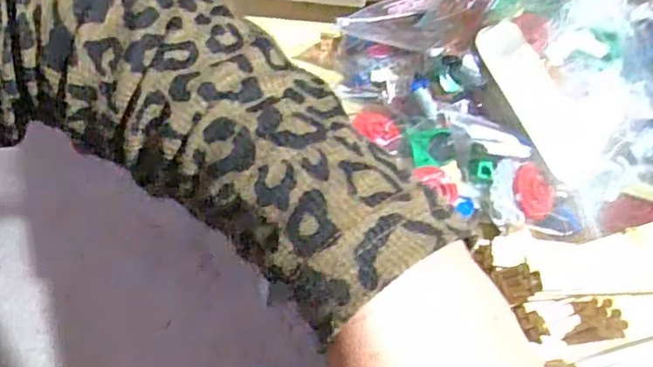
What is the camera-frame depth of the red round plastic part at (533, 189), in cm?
34.0
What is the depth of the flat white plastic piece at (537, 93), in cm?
35.3
